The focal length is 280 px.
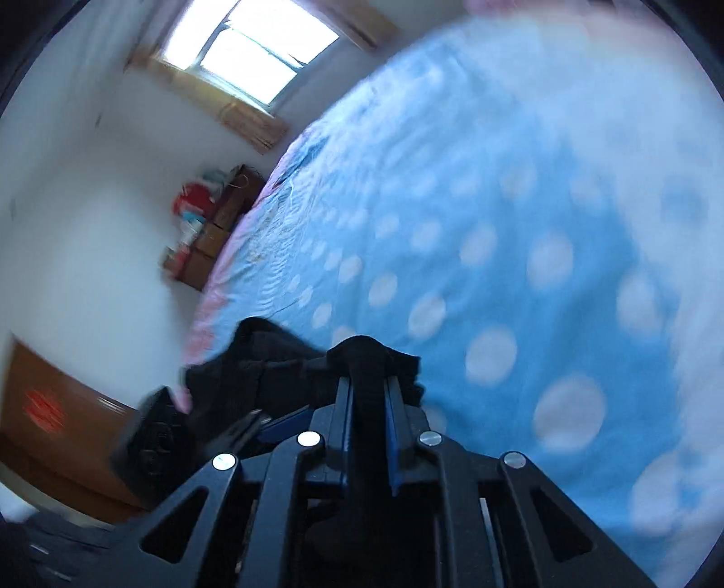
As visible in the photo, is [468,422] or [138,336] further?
[138,336]

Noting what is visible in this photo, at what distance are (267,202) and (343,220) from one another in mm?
607

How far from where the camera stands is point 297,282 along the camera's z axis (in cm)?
36.8

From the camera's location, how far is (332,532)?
0.351 feet

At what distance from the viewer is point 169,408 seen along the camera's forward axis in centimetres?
15.5

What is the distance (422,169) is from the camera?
26.1 centimetres

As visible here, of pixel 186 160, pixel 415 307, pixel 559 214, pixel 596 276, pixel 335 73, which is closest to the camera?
pixel 596 276

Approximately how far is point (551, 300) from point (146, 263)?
2.759 metres

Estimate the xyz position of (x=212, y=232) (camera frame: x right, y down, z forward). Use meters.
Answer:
(-1.202, -0.623, 1.899)

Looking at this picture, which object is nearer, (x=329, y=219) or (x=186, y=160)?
(x=329, y=219)

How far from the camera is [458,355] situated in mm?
149

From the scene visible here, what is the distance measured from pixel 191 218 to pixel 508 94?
2646 mm

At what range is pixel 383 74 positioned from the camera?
2.429ft

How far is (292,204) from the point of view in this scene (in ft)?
1.918

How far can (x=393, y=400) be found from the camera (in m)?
0.098

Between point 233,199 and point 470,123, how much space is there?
2441 millimetres

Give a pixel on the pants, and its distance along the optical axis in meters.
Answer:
(369, 362), 0.118 meters

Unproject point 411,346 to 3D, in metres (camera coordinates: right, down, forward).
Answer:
(0.030, 0.023, 0.179)
